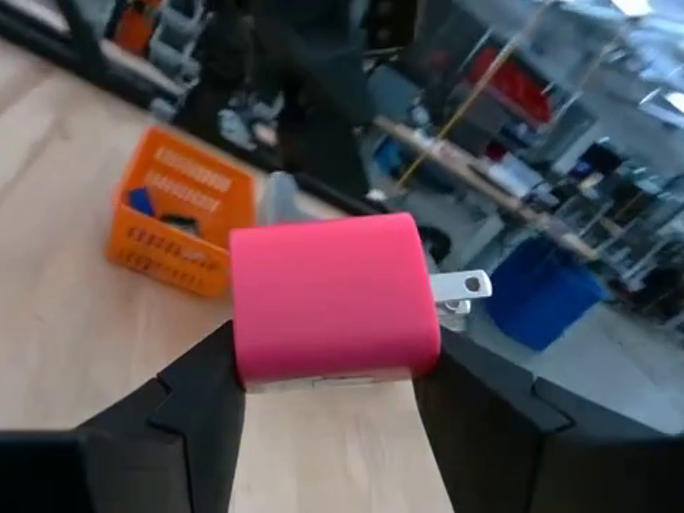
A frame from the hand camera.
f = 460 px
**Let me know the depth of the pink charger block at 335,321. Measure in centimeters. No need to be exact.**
8 centimeters

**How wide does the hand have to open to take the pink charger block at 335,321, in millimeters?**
36 millimeters

